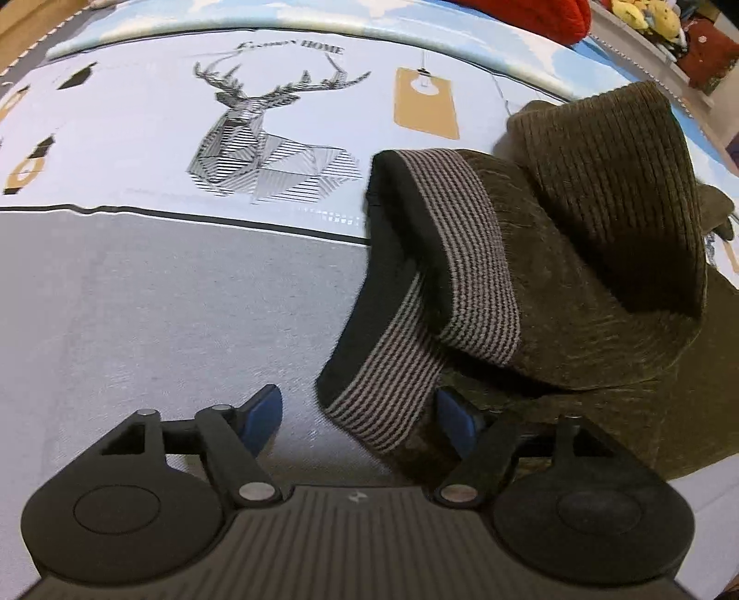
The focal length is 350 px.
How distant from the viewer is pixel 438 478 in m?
0.143

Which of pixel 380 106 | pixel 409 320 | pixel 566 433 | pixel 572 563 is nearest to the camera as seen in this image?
pixel 572 563

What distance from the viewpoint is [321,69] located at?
0.902 ft

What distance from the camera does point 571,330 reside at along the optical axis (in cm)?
15.5

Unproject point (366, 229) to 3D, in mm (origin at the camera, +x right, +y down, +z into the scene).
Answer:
(4, -47, 203)

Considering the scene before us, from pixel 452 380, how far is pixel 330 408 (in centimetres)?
5.8

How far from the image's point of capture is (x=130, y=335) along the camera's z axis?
0.155 meters

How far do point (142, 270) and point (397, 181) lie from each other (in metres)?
0.153

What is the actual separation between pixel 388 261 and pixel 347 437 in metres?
0.089

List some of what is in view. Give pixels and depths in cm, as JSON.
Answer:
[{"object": "pants", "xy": [600, 286], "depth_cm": 18.1}, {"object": "bed sheet", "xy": [138, 300], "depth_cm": 16.4}]

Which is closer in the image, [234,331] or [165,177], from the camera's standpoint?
[234,331]

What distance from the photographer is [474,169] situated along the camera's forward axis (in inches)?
6.67

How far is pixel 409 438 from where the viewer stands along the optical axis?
14.2 cm

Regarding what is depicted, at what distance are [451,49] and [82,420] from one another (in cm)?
51.7

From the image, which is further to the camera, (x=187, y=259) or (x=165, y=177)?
(x=165, y=177)

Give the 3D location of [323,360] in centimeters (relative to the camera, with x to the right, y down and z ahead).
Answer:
(-1.8, 2.6, 16.8)

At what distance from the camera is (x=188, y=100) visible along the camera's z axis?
0.237 metres

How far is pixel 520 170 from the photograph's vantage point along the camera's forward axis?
7.35 inches
